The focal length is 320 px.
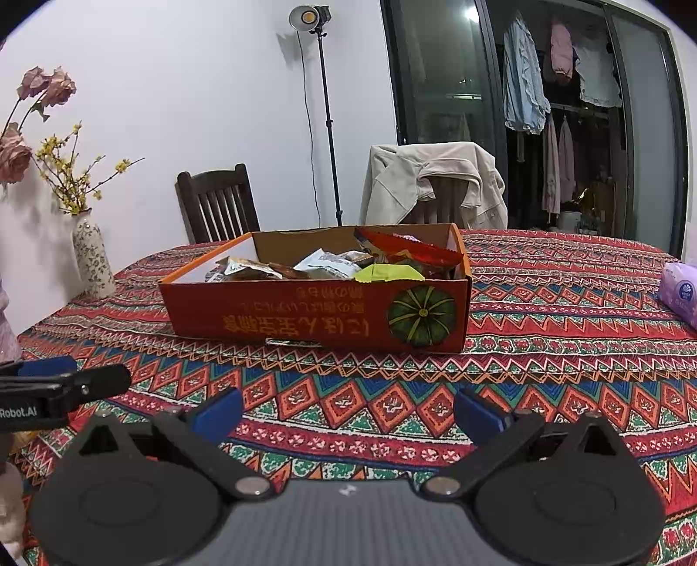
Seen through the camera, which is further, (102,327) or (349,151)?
(349,151)

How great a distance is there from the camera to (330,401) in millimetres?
237

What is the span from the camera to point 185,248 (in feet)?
2.732

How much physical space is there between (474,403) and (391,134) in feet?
6.496

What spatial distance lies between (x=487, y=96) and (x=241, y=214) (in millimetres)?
1643

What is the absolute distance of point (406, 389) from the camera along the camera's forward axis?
240 millimetres

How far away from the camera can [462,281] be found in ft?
0.791

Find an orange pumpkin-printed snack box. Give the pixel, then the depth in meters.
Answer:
(322, 311), 0.283 meters

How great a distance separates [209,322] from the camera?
325 millimetres

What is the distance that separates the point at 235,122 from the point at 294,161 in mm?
501

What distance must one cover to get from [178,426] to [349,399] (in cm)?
17.2

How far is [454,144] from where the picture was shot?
3.485 feet

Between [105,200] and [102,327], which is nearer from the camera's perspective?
[102,327]

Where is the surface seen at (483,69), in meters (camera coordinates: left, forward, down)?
(-0.836, 1.462, -1.527)

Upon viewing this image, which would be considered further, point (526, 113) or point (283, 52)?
point (526, 113)

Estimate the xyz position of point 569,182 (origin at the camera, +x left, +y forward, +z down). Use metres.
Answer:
(-2.129, 2.414, -1.281)

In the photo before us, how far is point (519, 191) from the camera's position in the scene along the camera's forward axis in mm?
2766

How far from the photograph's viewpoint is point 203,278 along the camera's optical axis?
39.8cm
